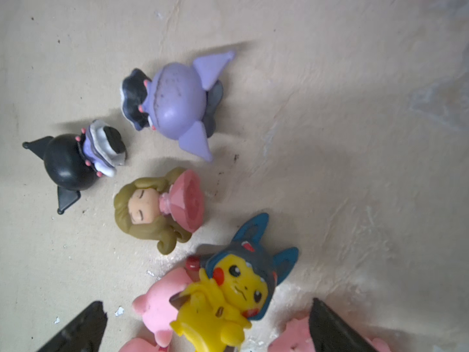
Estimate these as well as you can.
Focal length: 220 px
In which direction and by how much should the end effector translate sideways to align with the pink pig at (156, 310)? 3.2 cm to the left.
Determine if the end effector, advanced 2 cm along its pointing direction, would still be short of the pink pig at (156, 310). Write 1 for yes and 0 for no. 1
